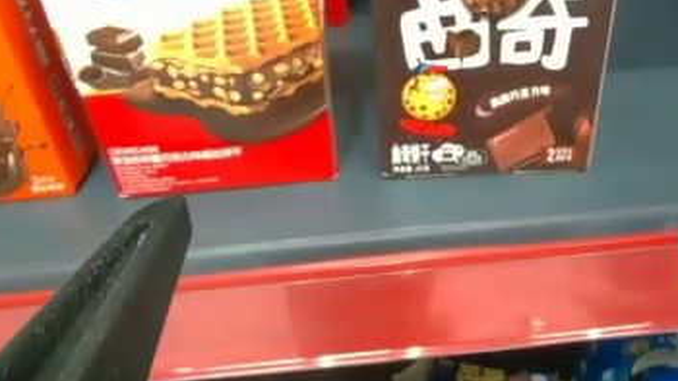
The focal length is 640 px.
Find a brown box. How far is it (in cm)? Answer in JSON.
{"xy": [493, 29], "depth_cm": 22.9}
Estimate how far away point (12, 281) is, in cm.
23.2
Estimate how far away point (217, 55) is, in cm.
22.4
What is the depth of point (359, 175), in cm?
26.5
